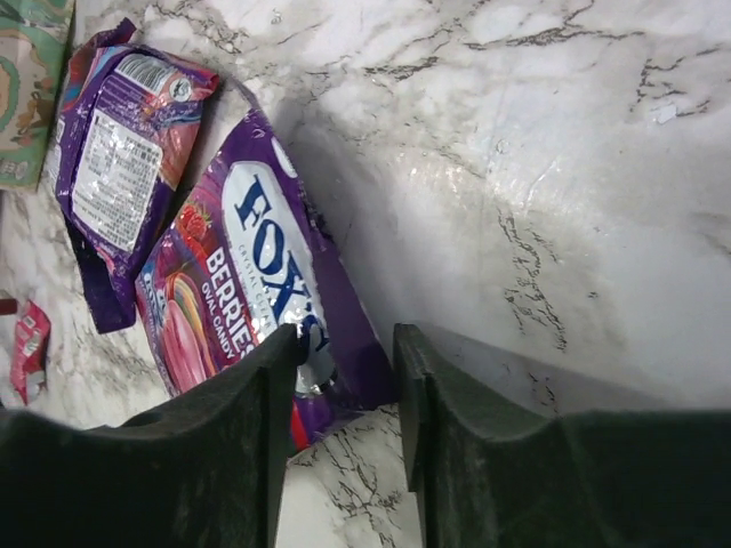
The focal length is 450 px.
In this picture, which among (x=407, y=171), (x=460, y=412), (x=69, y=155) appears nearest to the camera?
(x=460, y=412)

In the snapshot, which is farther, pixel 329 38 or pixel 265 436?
pixel 329 38

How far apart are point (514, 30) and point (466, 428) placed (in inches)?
4.40

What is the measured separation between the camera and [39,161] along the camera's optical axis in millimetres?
426

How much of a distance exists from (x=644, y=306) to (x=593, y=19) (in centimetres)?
7.2

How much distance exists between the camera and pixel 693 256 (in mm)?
100

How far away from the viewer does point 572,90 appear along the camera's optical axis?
0.115m

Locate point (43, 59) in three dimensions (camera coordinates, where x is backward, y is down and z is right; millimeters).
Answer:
(-357, -173, -260)

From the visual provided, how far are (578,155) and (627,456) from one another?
0.100 meters

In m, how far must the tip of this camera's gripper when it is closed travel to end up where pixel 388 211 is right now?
0.044

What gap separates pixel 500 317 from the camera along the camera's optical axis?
13.1 cm

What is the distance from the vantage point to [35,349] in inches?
17.58

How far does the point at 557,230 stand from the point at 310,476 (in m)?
0.144

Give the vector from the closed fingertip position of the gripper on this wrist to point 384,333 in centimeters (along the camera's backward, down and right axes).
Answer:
(-1.1, 0.2, 1.3)

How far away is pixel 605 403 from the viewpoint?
0.114 metres

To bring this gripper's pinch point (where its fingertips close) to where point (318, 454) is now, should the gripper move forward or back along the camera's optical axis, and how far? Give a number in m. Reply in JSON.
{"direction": "forward", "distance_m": 0.039}

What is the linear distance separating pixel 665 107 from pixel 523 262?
1.92 inches

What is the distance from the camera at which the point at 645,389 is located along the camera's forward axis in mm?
108

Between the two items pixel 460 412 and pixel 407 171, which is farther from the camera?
pixel 407 171

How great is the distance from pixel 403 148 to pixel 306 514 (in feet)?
0.518

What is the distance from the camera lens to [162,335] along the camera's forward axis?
0.197 meters

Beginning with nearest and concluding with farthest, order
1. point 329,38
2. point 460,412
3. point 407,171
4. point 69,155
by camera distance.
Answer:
1. point 460,412
2. point 407,171
3. point 329,38
4. point 69,155

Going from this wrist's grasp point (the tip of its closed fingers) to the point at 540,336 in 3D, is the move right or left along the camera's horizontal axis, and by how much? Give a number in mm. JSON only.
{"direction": "right", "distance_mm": 55}

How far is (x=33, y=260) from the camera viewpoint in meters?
0.476

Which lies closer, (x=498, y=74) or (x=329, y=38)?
(x=498, y=74)

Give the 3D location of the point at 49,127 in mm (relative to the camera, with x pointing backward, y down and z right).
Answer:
(-405, -136, -290)

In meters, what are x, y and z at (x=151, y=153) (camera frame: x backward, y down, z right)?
(-0.216, -0.059, -0.105)
